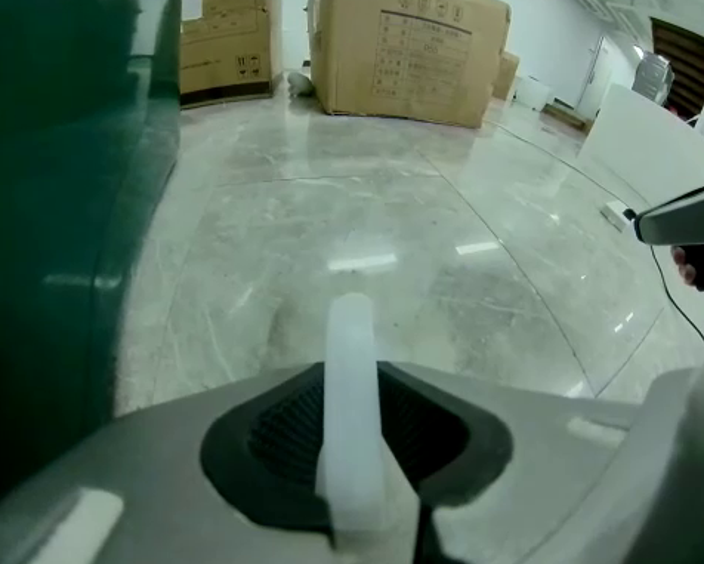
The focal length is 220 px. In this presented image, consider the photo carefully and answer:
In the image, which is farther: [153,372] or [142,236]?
[142,236]

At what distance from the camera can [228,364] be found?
0.522 ft

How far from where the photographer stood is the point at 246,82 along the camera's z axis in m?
0.642

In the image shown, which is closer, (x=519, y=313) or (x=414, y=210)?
(x=519, y=313)

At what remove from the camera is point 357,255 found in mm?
237

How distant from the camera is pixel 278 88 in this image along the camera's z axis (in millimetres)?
851

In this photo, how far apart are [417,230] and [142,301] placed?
31.6 cm

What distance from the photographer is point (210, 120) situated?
1.704 feet

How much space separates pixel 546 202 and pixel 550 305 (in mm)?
305

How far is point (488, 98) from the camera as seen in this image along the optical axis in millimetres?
542

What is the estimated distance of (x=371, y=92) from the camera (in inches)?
20.05

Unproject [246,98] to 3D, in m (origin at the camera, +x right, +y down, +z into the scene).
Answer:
(-0.431, -0.730, 0.686)

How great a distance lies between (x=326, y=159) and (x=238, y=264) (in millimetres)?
265

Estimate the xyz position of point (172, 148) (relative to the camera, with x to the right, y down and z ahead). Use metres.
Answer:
(-0.334, -0.238, 0.307)

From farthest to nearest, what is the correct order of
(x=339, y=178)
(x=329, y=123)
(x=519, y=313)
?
1. (x=329, y=123)
2. (x=339, y=178)
3. (x=519, y=313)

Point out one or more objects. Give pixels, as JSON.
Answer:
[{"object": "green bathtub", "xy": [21, 168]}]

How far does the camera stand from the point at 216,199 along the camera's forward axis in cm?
27.9

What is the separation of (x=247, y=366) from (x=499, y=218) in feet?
1.244
